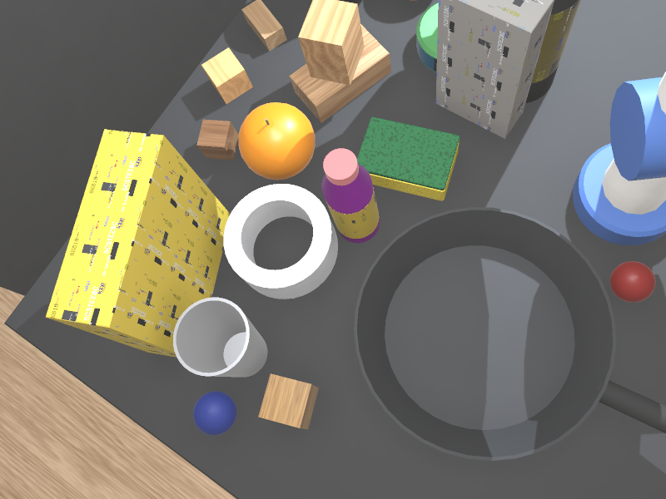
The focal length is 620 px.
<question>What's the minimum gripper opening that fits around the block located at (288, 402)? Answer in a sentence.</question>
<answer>My estimate is 50 millimeters.</answer>
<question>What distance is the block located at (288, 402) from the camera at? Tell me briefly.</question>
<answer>Roughly 588 millimeters from the viewpoint.</answer>
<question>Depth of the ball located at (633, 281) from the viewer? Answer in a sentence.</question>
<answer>It's about 579 millimeters away.</answer>
